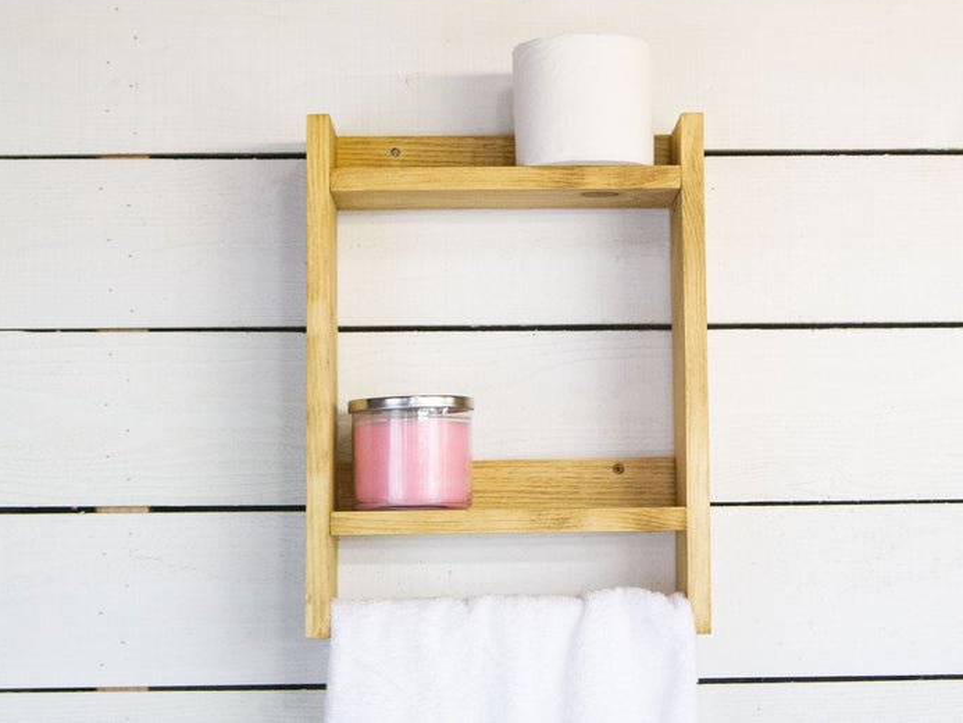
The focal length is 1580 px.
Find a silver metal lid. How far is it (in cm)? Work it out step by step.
Position in the image: (412, 403)
Endpoints: (348, 405), (474, 402)
Apparent size = √((474 − 348)² + (405 − 402)²) = 126 px
Real size ≈ 10.1 cm
Distance = focal length × real size / apparent size = 1580 × 10.1 / 126 = 126.7 cm
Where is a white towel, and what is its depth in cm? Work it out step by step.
Position in the image: (514, 661)
Endpoints: (331, 663), (692, 655)
Apparent size = √((692 − 331)² + (663 − 655)²) = 361 px
Real size ≈ 28.9 cm
Distance = focal length × real size / apparent size = 1580 × 28.9 / 361 = 126.5 cm
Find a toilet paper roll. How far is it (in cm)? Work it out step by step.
Position in the image: (582, 100)
Endpoints: (514, 99), (651, 103)
Apparent size = √((651 − 514)² + (103 − 99)²) = 137 px
Real size ≈ 10.9 cm
Distance = focal length × real size / apparent size = 1580 × 10.9 / 137 = 125.7 cm
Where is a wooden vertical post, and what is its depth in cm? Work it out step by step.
Position in the image: (318, 374)
Endpoints: (318, 116), (318, 637)
Apparent size = 637 − 116 = 521 px
Real size ≈ 41.9 cm
Distance = focal length × real size / apparent size = 1580 × 41.9 / 521 = 127.1 cm
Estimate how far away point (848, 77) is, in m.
1.393
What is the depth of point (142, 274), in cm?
137.0
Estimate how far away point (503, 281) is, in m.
1.377
